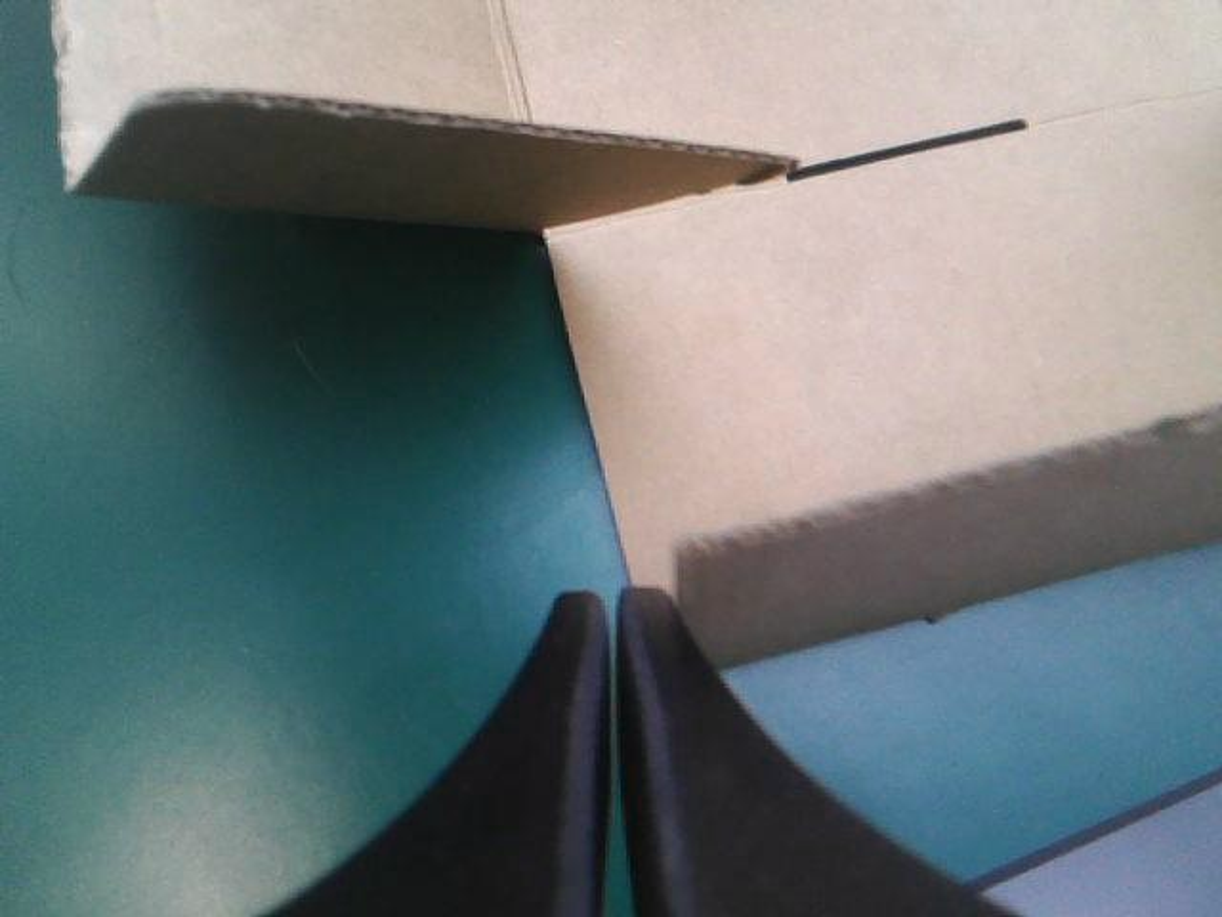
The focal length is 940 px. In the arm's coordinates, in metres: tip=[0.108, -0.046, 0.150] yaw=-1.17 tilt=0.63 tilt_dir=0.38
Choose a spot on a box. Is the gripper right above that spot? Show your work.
Box: at (858, 363)
Where the gripper would land: (607, 662)
Gap right in the picture ≈ 0.059 m
Gap up in the picture ≈ 0.064 m
Picture right, in the arm's axes = (cos(yaw), sin(yaw)) = (cos(-1.17), sin(-1.17)) = (0.390, -0.921)
Picture up, in the arm's axes = (-sin(yaw), cos(yaw)) = (0.921, 0.390)
Move = gap right · picture right + gap up · picture up = 0.059 · (0.390, -0.921) + 0.064 · (0.921, 0.390) = (0.082, -0.029) m
Target = tip + move = (0.108, -0.046) + (0.082, -0.029) = (0.190, -0.075) m
Length of the move = √(0.082² + (-0.029)²) = 0.087 m
Lined up (within 0.02 m)? 0.087 ≥ 0.02, so no
